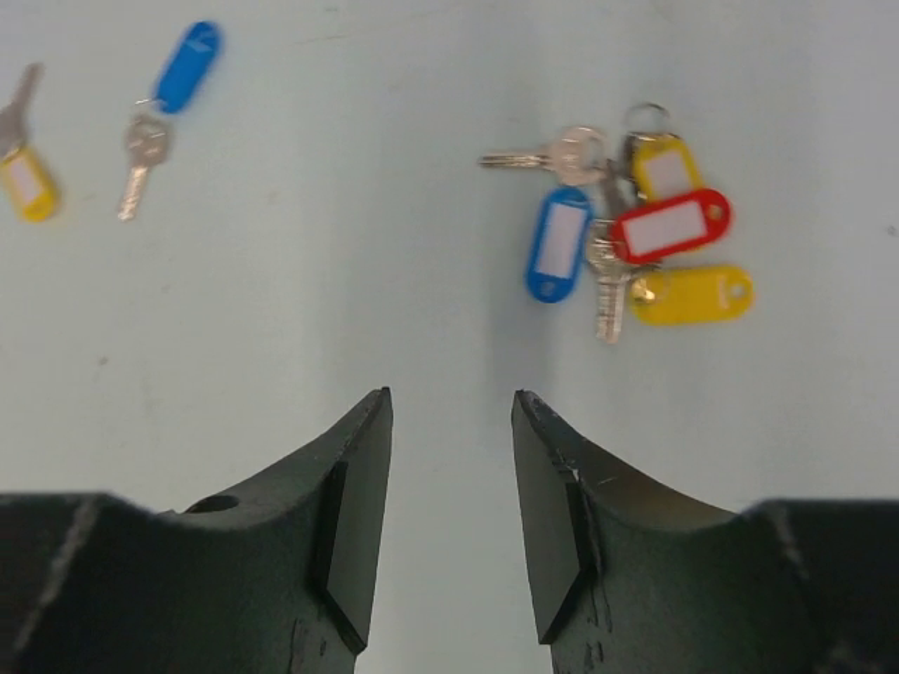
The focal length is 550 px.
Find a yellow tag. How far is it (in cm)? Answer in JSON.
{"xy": [707, 294], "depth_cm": 22.4}
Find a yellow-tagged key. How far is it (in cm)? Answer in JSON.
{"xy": [663, 167], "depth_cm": 22.4}
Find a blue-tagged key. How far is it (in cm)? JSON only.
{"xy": [566, 214], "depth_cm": 23.4}
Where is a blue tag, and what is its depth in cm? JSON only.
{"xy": [188, 66], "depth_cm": 26.3}
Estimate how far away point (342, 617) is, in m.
0.09
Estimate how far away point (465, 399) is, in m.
0.26
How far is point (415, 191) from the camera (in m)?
0.25
